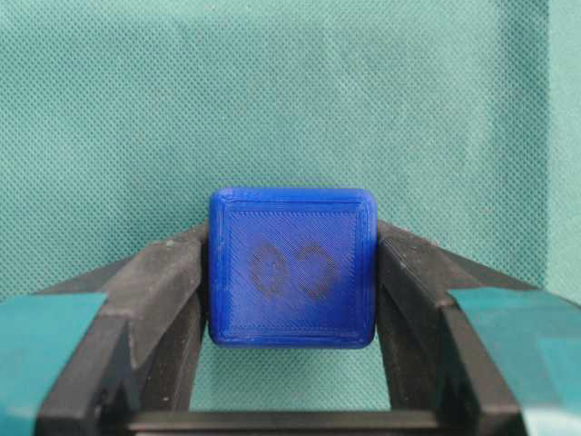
- the block how wide
Report lengths in millimeters. Just the number.
= 39
- From the camera, how far is the block (millimeters)? Just the number.
= 136
